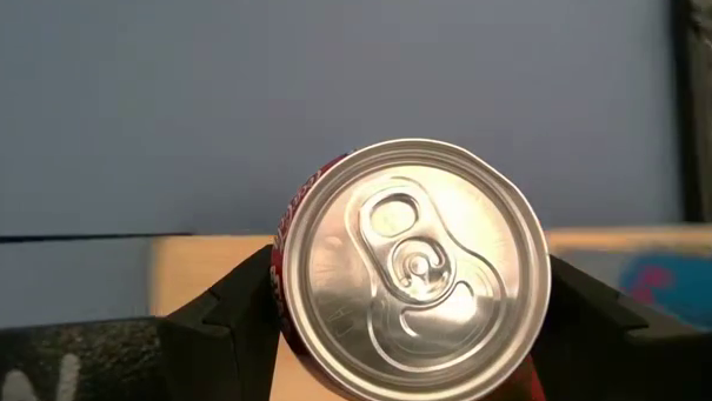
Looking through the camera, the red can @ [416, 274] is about 7.3 centimetres away.
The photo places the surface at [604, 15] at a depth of 33.2 centimetres.
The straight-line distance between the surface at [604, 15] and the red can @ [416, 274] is 37.9 centimetres.
